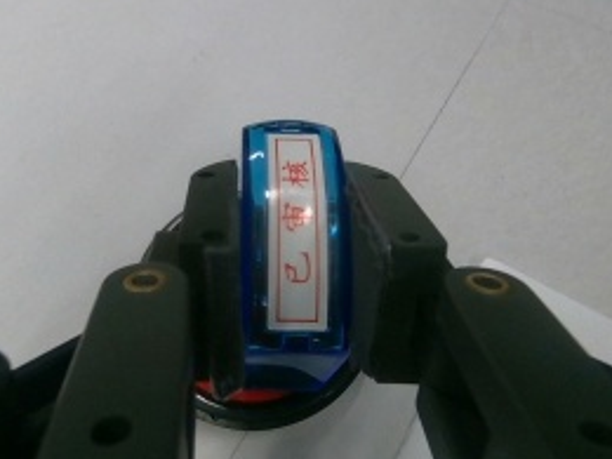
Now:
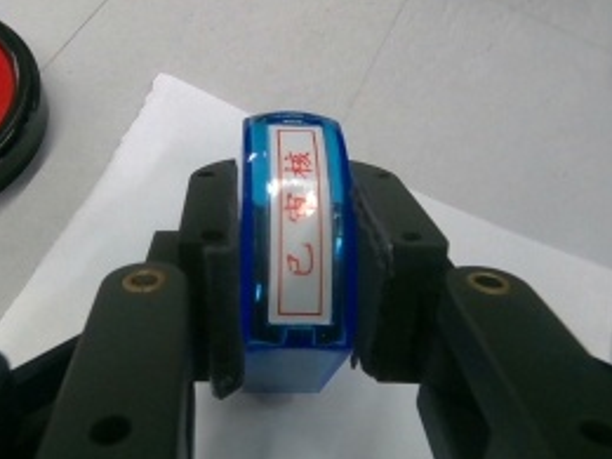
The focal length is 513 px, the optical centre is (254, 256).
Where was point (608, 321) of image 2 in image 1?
out of view
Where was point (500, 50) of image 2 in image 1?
out of view
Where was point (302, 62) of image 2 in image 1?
out of view
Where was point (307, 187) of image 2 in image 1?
moved
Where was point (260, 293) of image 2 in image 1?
moved
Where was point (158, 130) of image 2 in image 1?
hidden
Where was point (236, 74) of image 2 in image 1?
[561, 253]
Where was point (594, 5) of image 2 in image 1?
out of view
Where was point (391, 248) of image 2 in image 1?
on the gripper
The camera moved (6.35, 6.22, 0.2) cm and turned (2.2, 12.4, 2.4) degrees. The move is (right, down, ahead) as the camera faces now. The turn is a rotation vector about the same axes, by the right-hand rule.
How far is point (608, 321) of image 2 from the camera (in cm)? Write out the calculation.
Match in image 1: out of view, so can't triangulate
Depth by eye ≈ 14.8 cm
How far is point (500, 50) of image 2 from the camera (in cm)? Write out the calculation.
Match in image 1: out of view, so can't triangulate
Depth by eye ≈ 18.9 cm
